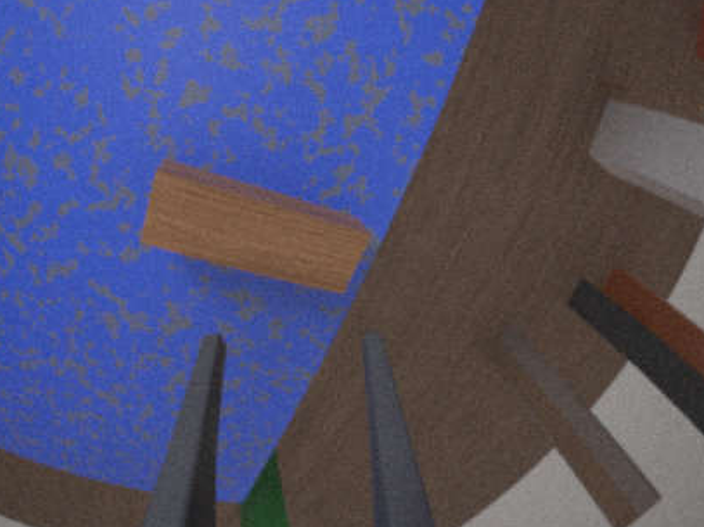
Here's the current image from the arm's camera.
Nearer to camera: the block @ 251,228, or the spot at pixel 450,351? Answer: the block @ 251,228
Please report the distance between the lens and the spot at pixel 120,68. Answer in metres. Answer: 0.15m
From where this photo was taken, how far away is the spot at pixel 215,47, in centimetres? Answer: 16cm
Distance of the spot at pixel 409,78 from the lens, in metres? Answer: 0.20m
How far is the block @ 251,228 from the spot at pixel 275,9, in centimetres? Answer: 12cm
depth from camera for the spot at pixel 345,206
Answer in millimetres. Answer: 233mm
